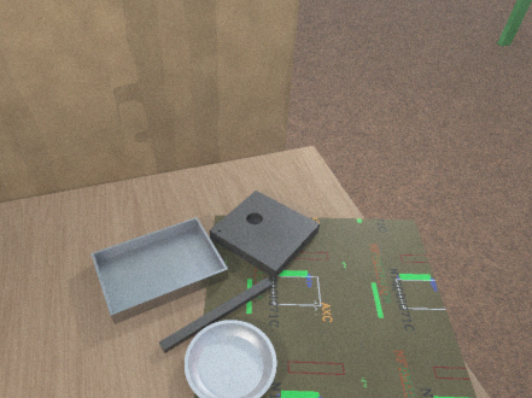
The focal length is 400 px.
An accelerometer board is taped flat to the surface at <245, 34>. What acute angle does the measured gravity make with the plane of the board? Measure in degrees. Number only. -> 0
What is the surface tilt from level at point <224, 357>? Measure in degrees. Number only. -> 0
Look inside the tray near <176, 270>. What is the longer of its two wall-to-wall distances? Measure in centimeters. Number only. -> 17.0
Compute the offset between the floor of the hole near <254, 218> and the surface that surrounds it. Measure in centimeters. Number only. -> 1.2
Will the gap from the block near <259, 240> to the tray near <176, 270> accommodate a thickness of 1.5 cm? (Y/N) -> N
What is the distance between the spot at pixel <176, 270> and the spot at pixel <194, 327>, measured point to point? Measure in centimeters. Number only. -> 10.8
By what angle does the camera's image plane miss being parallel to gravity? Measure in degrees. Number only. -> 43
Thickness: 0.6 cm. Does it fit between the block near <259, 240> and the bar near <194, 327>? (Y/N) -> Y
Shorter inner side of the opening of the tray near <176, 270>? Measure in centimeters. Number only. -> 11.5
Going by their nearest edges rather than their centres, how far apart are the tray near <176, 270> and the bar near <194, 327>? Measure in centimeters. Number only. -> 3.8
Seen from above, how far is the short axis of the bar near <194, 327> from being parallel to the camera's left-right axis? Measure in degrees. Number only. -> 50
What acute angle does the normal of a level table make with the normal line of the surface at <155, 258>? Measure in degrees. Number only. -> 0
